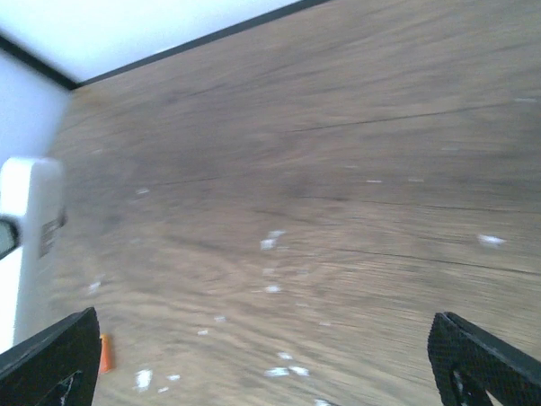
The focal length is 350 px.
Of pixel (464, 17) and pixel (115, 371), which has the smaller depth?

pixel (464, 17)

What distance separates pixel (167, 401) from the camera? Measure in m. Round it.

0.33

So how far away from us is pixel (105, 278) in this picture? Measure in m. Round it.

0.45

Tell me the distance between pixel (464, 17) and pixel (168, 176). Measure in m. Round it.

0.36

